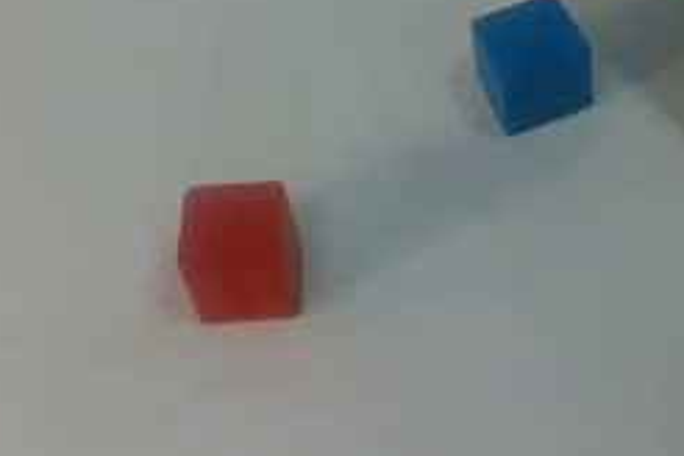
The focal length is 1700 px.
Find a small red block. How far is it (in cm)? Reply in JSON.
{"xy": [240, 240], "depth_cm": 47.5}
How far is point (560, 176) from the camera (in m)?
0.523
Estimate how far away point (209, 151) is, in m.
0.537
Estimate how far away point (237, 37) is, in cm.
57.0
